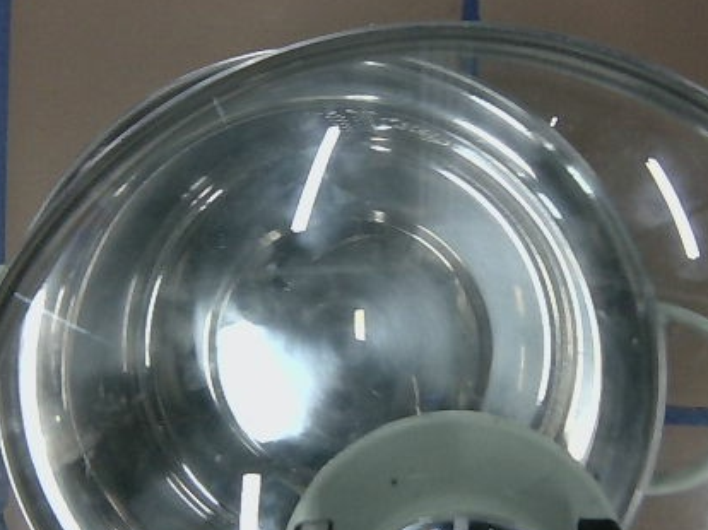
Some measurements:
Question: How far away does the point at (177, 448) sit from the point where this was shot? Roughly is fine.
Answer: Roughly 27 cm.

Question: which one closer to camera, the point at (691, 407) or the point at (110, 168)?
Answer: The point at (110, 168) is closer to the camera.

Question: Tell me how far into the scene the point at (224, 409) sits, measured from the camera. Roughly is fine.
Answer: Around 28 cm.

Question: How far off is the point at (691, 407) from the point at (177, 448)? Roughly is fine.
Answer: 27 cm or so.

Question: How far would I have to move to get from the point at (110, 168) to the point at (224, 409) in a straight line? Roughly is fine.
Answer: Straight line: 11 cm.

Question: Depth estimate for the point at (206, 111), please. Roughly is fine.
Answer: Depth: 21 cm.

